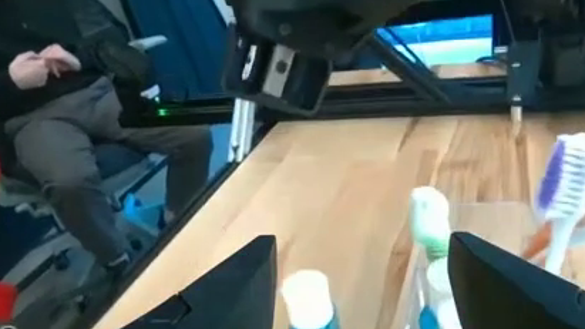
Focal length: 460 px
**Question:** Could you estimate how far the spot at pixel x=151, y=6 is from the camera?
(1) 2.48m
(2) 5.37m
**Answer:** (1)

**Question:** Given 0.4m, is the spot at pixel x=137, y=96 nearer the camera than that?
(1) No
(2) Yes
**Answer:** (1)

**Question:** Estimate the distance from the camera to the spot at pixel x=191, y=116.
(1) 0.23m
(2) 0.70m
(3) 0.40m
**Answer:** (2)

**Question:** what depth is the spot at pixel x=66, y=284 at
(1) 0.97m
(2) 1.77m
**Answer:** (2)

